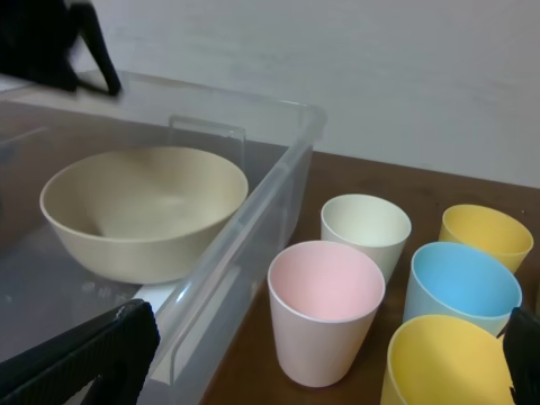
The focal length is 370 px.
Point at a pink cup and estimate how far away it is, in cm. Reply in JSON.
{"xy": [326, 286], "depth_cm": 28.3}
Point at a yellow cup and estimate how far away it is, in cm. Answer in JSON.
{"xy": [477, 226], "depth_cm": 35.1}
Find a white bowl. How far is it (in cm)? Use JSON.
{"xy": [140, 204], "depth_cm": 37.7}
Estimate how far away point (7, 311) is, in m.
0.28
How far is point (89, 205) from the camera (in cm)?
33.3
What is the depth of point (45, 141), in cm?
34.9
